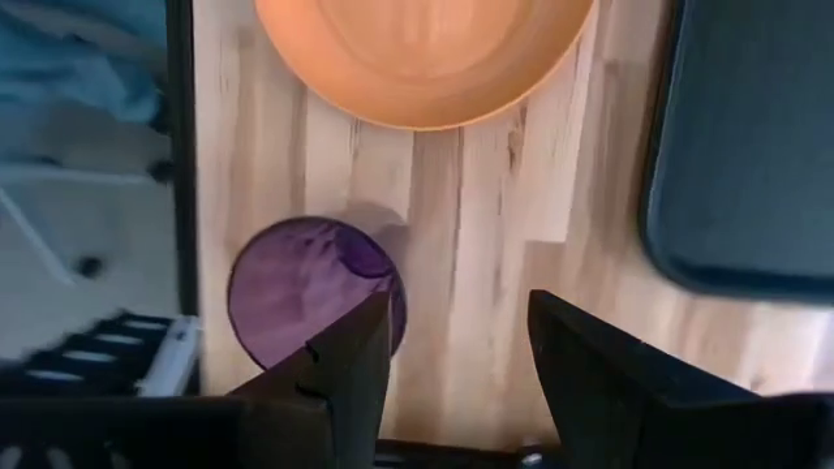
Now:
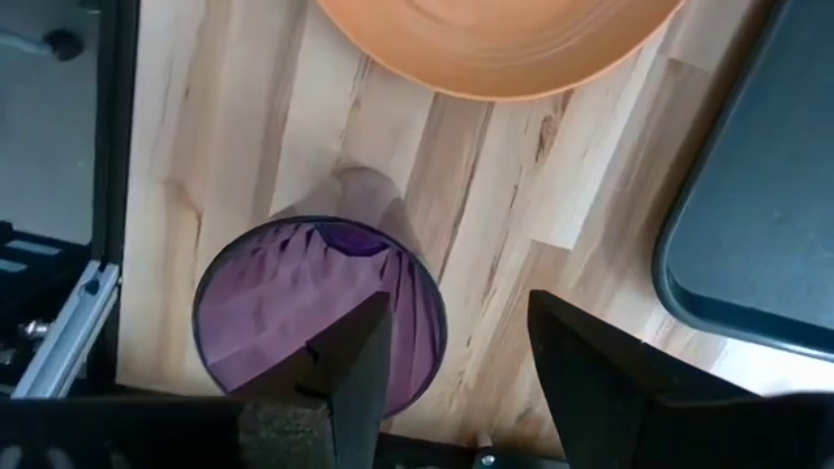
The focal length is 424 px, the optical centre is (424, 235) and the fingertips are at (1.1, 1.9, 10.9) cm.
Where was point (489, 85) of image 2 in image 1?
[450, 116]
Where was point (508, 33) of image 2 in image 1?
[462, 73]
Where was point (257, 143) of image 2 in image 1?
[286, 204]
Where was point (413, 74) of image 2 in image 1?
[392, 123]
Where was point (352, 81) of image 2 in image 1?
[349, 140]
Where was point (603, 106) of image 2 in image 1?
[558, 114]
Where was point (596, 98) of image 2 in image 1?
[550, 109]
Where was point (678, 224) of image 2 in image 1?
[653, 200]
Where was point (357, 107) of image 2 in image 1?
[356, 158]
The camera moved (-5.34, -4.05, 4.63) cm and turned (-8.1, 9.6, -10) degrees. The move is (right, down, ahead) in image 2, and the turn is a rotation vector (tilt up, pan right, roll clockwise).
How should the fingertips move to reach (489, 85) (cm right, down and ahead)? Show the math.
Match in image 1: (450, 116)
Lens distortion: small
Corrected for the turn = (450, 116) rotated by (8.1, -9.6, 10) degrees = (405, 49)
Disparity in x = 405 - 489 = -84 px
Pixels from centre = 405 - 424 = -19 px
Depth = (focal length · move right - pixels from centre · move ahead) / disparity = (424 · (-5.34) - (-19) · 4.63) / (-84) = (-2264.16 - (-87.97)) / (-84) = -2176.19 / (-84) = 25.9 cm
Right of the camera = (x - centre x) · depth / focal length = (489 - 424) · 25.9 / 424 = 4.0 cm
Down from the camera = (y - centre y) · depth / focal length = (85 - 235) · 25.9 / 424 = -9.2 cm
Offset = (right, down, depth) - fingertips = (4.0, -9.2, 25.9) - (1.1, 1.9, 10.9) = (2.9, -11.1, 15.0) cm
If I closed now, would that point be between the fingertips? no
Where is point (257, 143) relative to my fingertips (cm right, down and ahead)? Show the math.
Match in image 1: (286, 204)
Lens distortion: small
Corrected for the turn = (286, 204) rotated by (8.1, -9.6, 10) degrees = (211, 106)
Disparity in x = 211 - 257 = -46 px
Pixels from centre = 211 - 424 = -213 px
Depth = (focal length · move right - pixels from centre · move ahead) / disparity = (424 · (-5.34) - (-213) · 4.63) / (-46) = (-2264.16 - (-986.19)) / (-46) = -1277.97 / (-46) = 27.8 cm
Right of the camera = (x - centre x) · depth / focal length = (257 - 424) · 27.8 / 424 = -10.9 cm
Down from the camera = (y - centre y) · depth / focal length = (143 - 235) · 27.8 / 424 = -6.0 cm
Offset = (right, down, depth) - fingertips = (-10.9, -6.0, 27.8) - (1.1, 1.9, 10.9) = (-12.0, -7.9, 16.9) cm
If I closed now, would that point be between the fingertips? no
